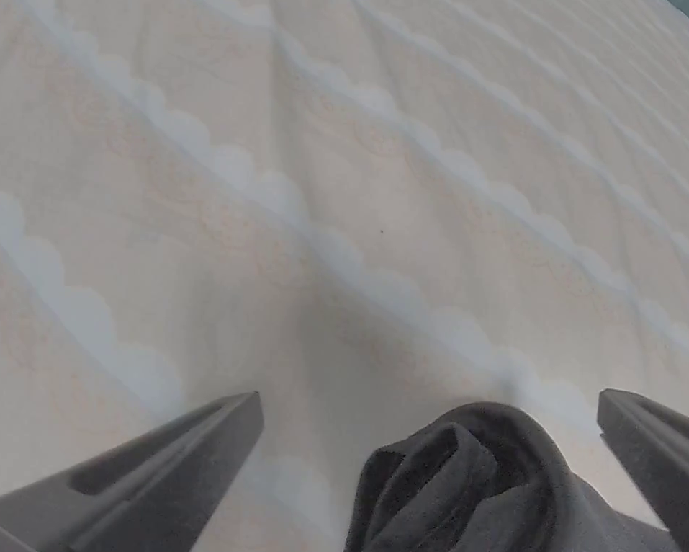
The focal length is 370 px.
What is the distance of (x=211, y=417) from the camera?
0.087 m

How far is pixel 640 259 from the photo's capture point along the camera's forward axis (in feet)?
0.592

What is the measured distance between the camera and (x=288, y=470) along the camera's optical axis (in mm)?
116

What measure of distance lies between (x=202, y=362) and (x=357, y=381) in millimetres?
51

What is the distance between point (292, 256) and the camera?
13.9 centimetres

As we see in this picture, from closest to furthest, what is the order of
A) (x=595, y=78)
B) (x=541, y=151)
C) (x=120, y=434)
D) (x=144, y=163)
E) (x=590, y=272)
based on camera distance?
(x=120, y=434), (x=144, y=163), (x=590, y=272), (x=541, y=151), (x=595, y=78)

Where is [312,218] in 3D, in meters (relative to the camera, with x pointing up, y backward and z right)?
(0.022, -0.146, -0.013)

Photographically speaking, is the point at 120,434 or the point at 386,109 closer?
the point at 120,434

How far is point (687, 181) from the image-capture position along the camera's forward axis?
0.754 feet

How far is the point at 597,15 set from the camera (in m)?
0.316

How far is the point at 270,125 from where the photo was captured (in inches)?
6.15

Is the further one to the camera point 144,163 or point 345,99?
point 345,99

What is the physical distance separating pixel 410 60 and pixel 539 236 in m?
0.126

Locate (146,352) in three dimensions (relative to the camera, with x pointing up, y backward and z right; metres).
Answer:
(-0.025, -0.119, -0.064)

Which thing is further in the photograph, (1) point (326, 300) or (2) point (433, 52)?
(2) point (433, 52)

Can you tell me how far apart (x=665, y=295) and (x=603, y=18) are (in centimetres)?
38.4

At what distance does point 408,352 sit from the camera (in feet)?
0.446

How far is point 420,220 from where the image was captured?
0.156 meters

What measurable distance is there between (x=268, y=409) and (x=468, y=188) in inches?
5.02

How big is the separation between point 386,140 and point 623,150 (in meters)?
0.194

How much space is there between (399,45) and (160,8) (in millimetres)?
141

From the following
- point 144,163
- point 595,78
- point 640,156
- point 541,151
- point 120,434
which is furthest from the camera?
point 595,78

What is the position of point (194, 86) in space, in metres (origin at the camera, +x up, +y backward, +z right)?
(0.083, -0.157, -0.072)
